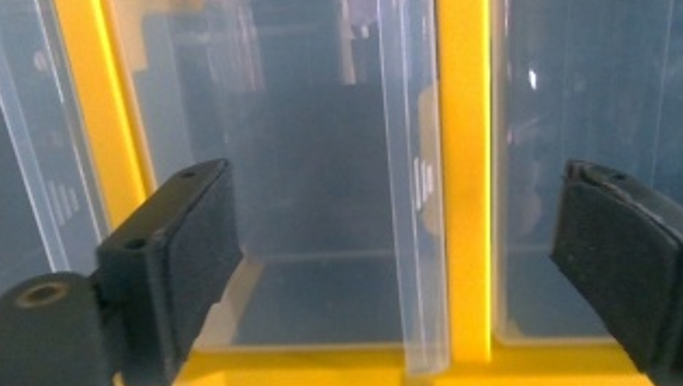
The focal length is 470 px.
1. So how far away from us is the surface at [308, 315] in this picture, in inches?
6 inches.
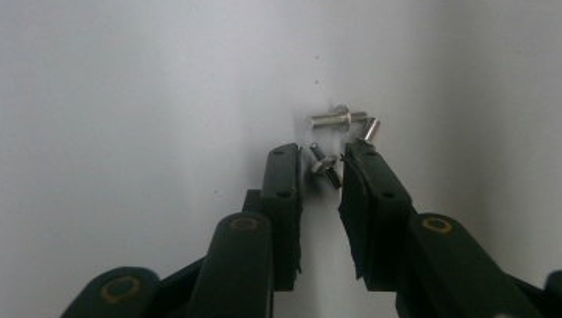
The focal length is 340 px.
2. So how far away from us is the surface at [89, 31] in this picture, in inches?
4 inches.
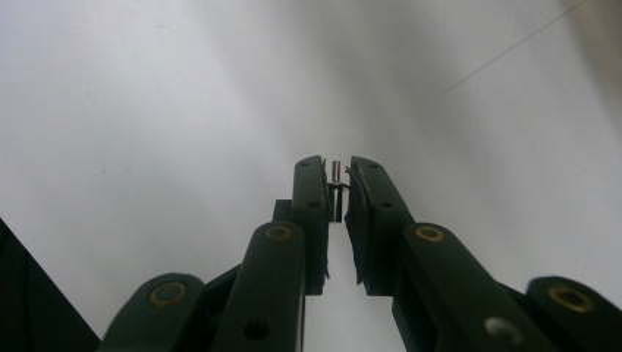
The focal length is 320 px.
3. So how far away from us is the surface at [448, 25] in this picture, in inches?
6 inches.
